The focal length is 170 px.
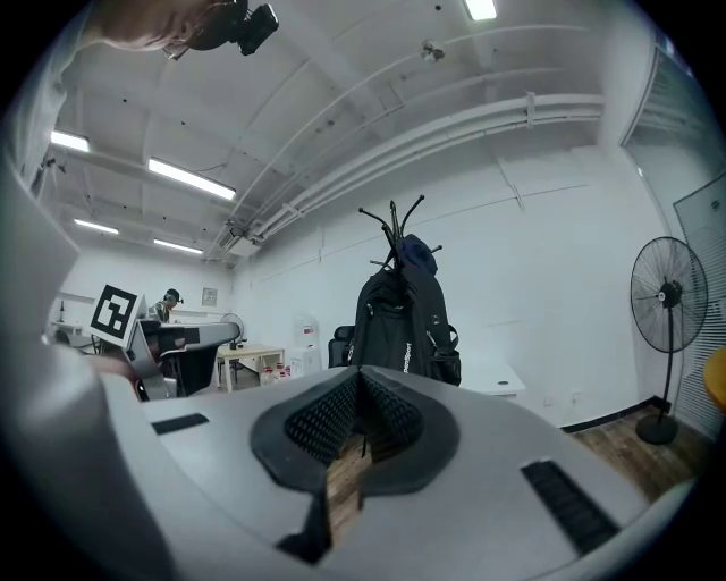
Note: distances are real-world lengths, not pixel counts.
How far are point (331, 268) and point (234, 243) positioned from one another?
2.629m

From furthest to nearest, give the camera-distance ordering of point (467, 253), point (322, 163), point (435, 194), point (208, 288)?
point (208, 288) → point (322, 163) → point (435, 194) → point (467, 253)

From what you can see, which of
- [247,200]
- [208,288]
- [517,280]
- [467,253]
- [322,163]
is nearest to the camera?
[517,280]

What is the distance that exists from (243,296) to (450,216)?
4.815 m

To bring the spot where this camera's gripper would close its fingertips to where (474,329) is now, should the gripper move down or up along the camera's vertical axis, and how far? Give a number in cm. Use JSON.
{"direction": "down", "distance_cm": 32.1}

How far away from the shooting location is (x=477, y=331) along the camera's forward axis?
1293 mm

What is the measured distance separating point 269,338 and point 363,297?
3171 millimetres

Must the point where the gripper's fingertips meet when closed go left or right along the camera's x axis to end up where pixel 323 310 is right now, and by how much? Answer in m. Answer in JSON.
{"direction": "left", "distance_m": 0.526}

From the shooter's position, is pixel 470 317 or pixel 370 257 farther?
pixel 370 257

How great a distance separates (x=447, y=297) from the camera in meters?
1.481

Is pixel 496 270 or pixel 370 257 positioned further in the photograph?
pixel 370 257

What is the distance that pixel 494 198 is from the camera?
1308 millimetres

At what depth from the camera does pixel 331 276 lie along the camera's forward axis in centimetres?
225.0

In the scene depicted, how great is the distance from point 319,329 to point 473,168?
2.665 metres

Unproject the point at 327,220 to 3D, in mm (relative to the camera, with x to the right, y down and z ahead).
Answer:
(-560, -1003, 2499)

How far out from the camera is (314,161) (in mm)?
1993

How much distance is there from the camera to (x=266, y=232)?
2.799m

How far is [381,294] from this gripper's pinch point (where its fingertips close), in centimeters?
46.0

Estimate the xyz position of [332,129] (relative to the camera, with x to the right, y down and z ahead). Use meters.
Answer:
(-0.441, -2.230, 1.924)

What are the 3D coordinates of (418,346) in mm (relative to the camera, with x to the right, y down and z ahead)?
(144, 160, 430)

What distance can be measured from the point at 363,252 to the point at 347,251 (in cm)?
25.3

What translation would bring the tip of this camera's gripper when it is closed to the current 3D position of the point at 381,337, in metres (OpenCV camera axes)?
(0.060, 0.100, 0.392)

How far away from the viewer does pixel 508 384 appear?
2.471ft

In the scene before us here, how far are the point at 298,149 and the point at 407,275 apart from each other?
2.843 m

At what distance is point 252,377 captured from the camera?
3.060 m

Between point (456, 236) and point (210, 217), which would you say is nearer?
point (456, 236)

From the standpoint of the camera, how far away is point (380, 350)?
18.95 inches
